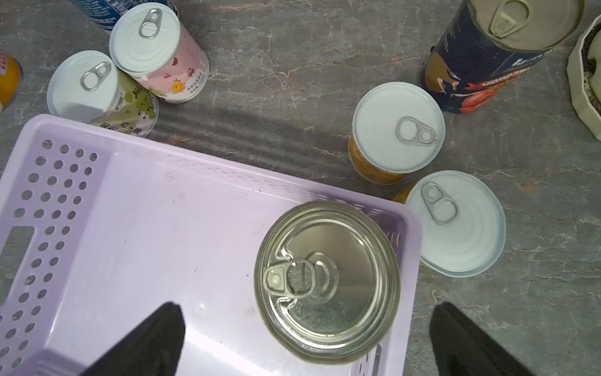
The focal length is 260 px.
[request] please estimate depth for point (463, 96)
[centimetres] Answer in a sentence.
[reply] From the lens, point (463, 96) is about 23.9 centimetres away.
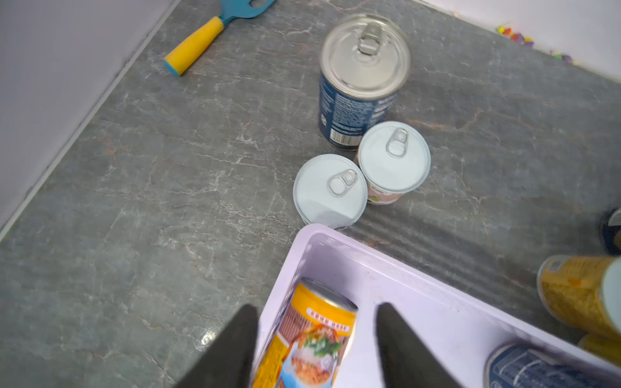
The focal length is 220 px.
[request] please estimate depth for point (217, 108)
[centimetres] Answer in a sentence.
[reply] From the lens, point (217, 108) is about 31.1 centimetres away.
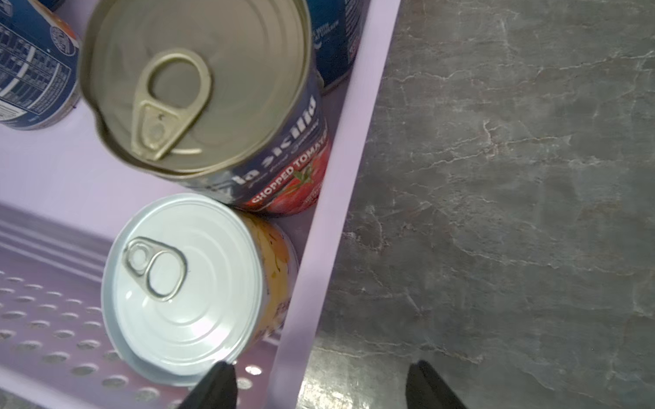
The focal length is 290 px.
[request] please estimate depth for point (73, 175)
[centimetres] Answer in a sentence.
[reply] From the lens, point (73, 175) is about 20.2 centimetres away.
